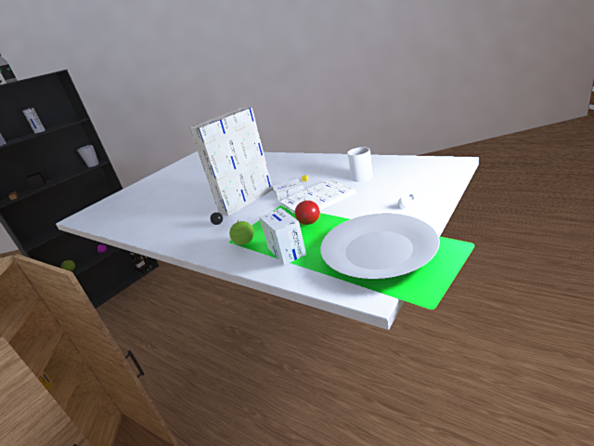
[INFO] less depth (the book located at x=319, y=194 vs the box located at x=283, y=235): The box
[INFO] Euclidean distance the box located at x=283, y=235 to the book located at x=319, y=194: 0.3 meters
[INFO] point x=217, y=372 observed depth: 1.7 meters
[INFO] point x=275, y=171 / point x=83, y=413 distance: 1.2 meters
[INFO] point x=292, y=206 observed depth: 1.1 meters
